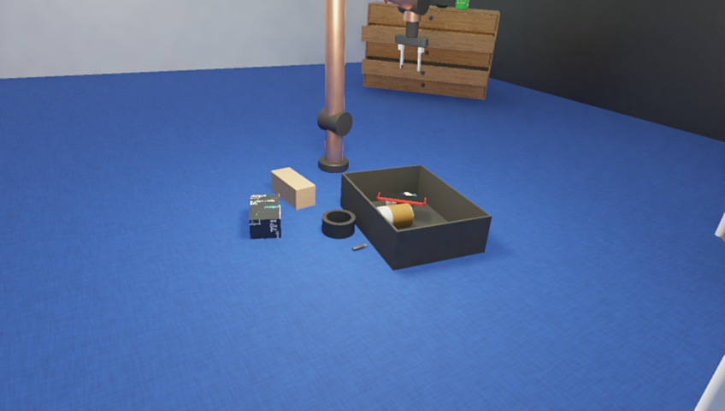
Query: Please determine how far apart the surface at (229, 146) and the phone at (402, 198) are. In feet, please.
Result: 3.0 ft
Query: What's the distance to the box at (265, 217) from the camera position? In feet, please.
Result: 4.4 ft
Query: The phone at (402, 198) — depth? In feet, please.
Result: 4.8 ft
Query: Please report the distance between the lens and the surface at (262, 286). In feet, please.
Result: 3.7 ft
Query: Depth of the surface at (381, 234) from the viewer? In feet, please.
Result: 4.2 ft
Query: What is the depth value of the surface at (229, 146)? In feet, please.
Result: 6.6 ft
